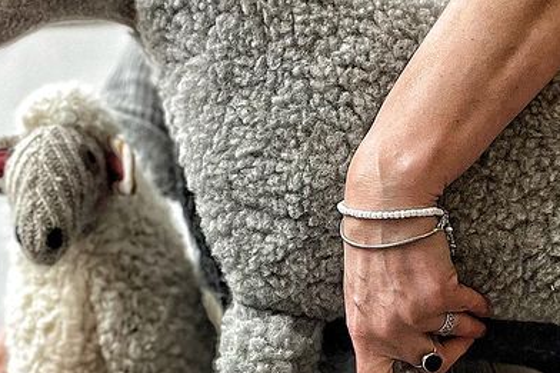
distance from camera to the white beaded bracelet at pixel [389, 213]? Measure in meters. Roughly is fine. 0.89 m
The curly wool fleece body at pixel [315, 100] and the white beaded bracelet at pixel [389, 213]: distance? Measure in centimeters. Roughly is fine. 9 cm
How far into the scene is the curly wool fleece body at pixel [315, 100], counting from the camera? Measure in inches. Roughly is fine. 36 in
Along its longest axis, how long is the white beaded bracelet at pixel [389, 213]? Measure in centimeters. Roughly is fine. 6 cm
